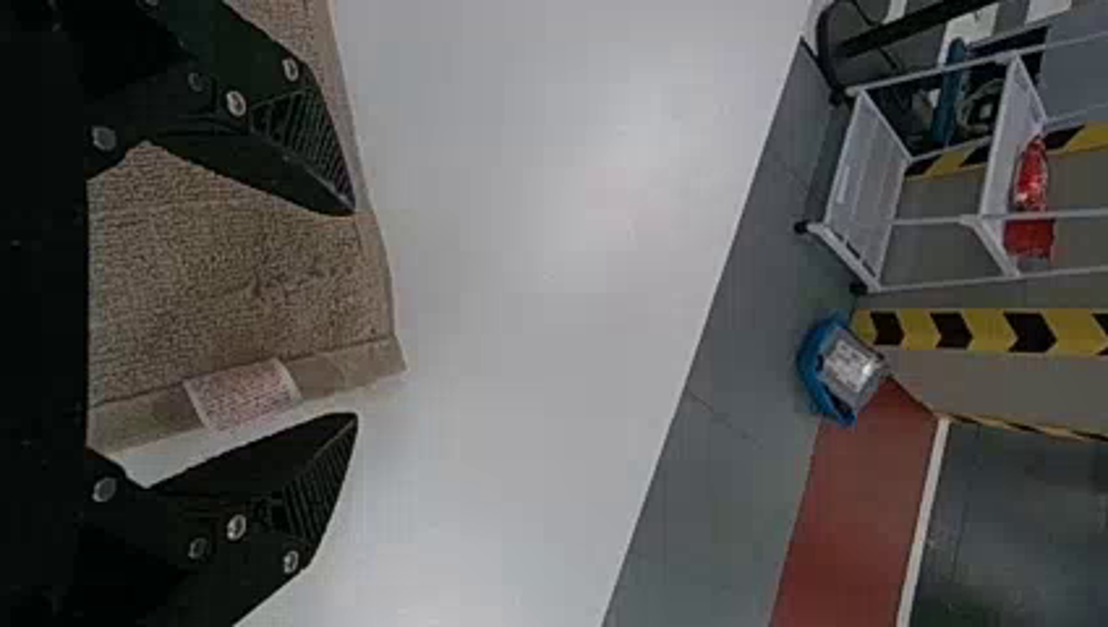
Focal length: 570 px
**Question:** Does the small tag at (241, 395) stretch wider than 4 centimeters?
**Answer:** No.

